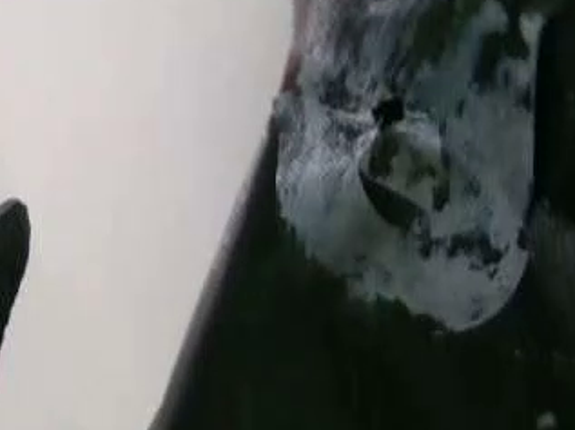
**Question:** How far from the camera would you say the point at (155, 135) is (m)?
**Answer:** Approximately 0.251 m

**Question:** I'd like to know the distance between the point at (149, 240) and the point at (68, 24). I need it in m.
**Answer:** Approximately 0.086 m

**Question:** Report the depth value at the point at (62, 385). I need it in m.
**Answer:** Approximately 0.374 m

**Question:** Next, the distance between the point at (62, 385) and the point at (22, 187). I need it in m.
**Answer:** Approximately 0.104 m

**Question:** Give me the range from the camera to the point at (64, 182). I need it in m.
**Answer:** Approximately 0.307 m

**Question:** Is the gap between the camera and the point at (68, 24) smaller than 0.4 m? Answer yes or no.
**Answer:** Yes

